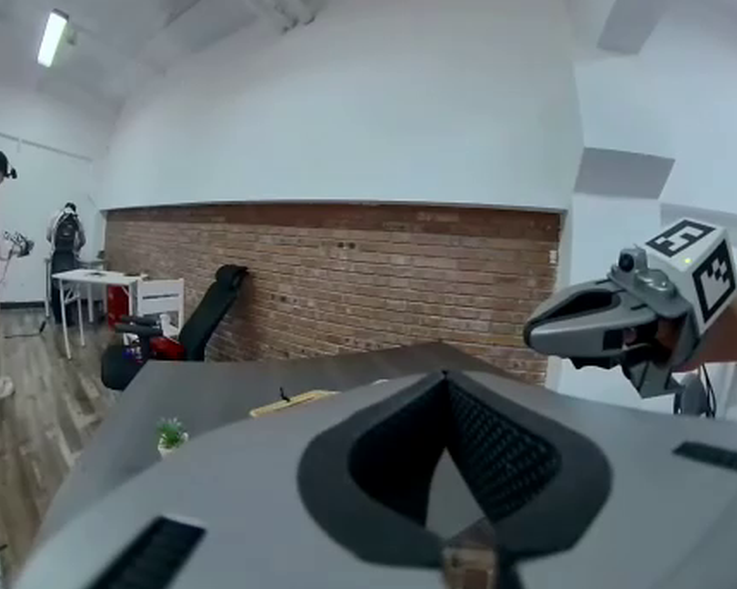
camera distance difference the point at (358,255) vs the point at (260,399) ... 0.69 metres
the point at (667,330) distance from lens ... 0.12 metres
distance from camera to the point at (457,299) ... 1.23 metres
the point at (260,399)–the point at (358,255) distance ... 0.89 metres
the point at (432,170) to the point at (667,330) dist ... 1.13 metres
